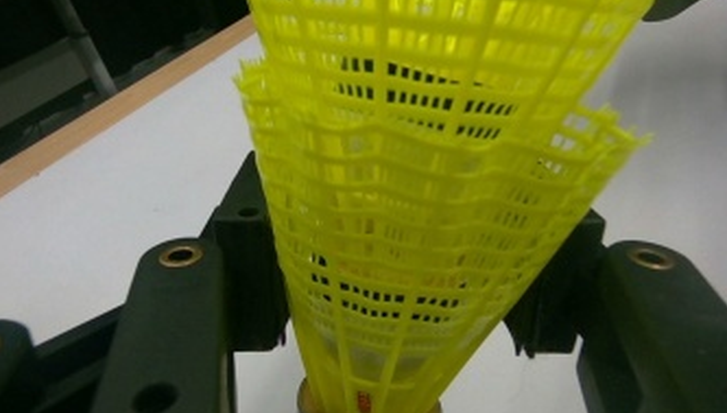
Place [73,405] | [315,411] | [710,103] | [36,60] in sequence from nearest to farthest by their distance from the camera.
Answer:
[73,405] → [315,411] → [710,103] → [36,60]

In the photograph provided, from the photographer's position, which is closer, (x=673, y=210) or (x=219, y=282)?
(x=219, y=282)

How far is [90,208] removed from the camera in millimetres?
304

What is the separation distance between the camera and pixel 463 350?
0.261 feet

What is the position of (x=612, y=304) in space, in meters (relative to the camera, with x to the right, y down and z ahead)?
(0.038, 0.015, 0.074)

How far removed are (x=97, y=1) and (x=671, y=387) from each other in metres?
2.135

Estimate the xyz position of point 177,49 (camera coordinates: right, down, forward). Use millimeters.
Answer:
(-892, -756, 2240)

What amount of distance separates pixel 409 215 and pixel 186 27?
100.02 inches

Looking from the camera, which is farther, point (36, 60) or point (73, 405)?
point (36, 60)

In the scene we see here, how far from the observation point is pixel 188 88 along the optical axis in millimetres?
428

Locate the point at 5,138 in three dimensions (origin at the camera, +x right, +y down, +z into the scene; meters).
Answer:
(-1.206, -0.228, 1.555)

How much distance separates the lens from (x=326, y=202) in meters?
0.063

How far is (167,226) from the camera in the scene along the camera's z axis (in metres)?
0.278

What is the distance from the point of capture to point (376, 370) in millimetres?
79

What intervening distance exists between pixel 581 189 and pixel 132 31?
2.270m

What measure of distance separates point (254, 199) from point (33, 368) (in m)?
0.042

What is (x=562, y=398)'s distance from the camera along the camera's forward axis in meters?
0.171

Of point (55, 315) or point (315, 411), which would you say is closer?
point (315, 411)

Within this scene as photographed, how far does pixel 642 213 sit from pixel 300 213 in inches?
8.68

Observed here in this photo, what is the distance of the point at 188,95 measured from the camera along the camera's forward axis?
41.7 cm

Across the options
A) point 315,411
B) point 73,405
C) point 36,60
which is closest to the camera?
point 73,405

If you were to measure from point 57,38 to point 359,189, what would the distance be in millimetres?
1898

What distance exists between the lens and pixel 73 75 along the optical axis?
160.0cm
